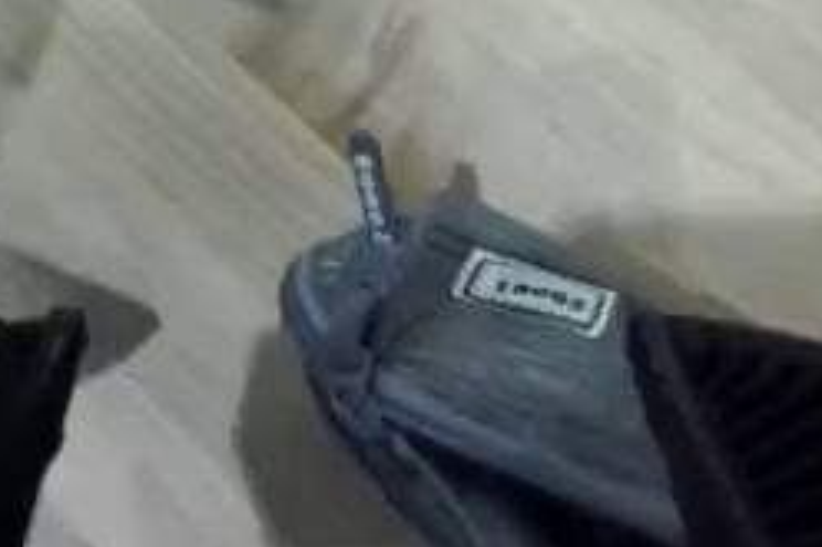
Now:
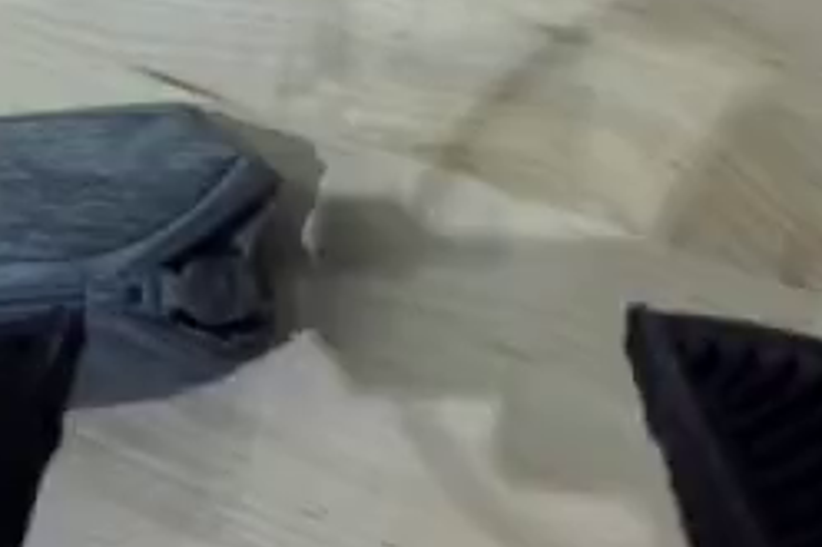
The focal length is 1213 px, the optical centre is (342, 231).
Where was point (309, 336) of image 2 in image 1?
out of view
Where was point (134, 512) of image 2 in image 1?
out of view
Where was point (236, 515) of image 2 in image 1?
out of view
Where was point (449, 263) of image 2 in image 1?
out of view
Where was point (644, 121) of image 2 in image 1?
out of view
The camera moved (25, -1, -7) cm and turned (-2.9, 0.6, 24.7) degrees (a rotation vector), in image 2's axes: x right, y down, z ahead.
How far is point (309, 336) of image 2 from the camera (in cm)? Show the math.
Same point in image 1: out of view, so can't triangulate
Estimated depth: about 37.3 cm
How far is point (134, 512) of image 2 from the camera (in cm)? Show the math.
Same point in image 1: out of view, so can't triangulate
Estimated depth: about 39.2 cm
